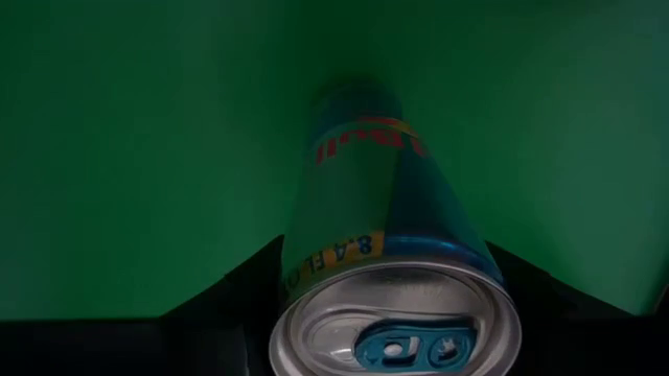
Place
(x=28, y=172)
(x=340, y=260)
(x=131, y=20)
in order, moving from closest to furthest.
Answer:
(x=340, y=260) < (x=131, y=20) < (x=28, y=172)

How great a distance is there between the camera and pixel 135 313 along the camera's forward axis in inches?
8.70

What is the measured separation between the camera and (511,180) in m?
0.203

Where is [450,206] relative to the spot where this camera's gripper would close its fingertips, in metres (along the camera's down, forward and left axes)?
(-0.014, -0.027, -0.017)

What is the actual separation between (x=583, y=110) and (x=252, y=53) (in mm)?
179

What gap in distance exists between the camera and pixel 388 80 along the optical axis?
0.170m

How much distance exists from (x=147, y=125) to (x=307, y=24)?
0.307ft

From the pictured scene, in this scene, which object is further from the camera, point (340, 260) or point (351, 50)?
point (351, 50)

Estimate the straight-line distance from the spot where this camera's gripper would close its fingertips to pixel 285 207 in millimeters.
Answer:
97

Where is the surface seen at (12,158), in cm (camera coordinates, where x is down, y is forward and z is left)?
(-1.5, 17.1, 16.5)

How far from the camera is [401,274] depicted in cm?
6.3

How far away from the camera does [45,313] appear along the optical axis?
212mm

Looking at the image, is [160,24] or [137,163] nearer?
[160,24]

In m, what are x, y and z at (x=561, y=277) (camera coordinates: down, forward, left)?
(0.064, 0.244, -0.163)

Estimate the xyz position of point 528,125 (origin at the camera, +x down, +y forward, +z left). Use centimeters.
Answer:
(-3.5, 18.7, -10.6)

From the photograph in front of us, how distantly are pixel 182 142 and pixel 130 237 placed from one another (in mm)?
68

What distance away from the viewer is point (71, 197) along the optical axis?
0.182 metres

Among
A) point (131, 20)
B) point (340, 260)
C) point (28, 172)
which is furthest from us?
point (28, 172)

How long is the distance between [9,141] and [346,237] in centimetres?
19.4

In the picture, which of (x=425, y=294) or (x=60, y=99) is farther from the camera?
(x=60, y=99)

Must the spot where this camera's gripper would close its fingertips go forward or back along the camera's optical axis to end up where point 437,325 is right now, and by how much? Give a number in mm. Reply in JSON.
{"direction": "back", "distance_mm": 42}

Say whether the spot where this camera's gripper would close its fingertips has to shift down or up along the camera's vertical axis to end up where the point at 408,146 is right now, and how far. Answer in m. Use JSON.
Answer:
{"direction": "up", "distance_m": 0.031}

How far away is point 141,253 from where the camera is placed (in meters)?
0.199

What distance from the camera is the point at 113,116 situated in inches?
6.52

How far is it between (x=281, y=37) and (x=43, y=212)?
162 mm

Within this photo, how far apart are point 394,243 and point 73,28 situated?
0.171m

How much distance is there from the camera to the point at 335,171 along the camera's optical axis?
92 mm
